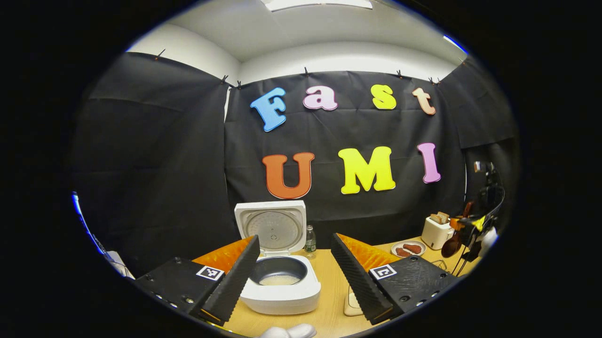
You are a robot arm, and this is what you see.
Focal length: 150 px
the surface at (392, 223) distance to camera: 733 mm
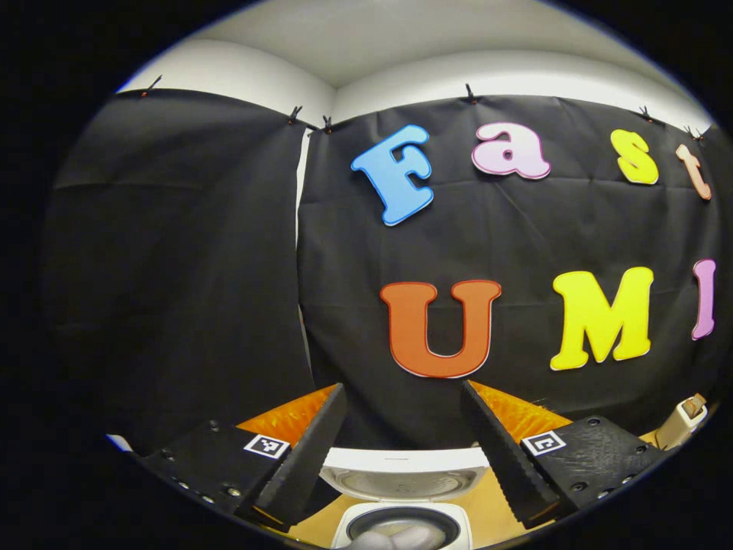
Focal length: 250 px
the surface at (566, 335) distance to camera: 417 mm
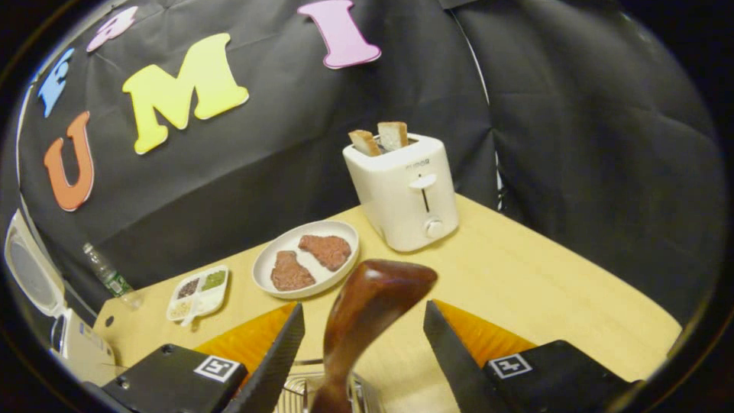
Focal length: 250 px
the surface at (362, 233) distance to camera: 460 mm
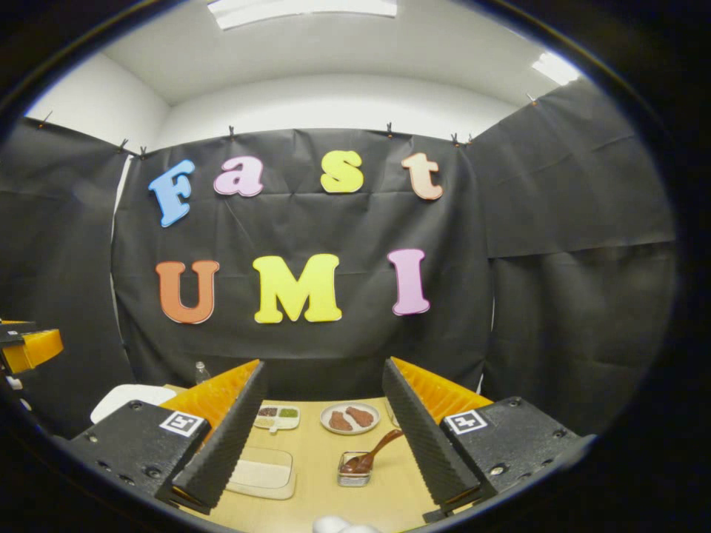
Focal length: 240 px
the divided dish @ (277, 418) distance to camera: 619 mm
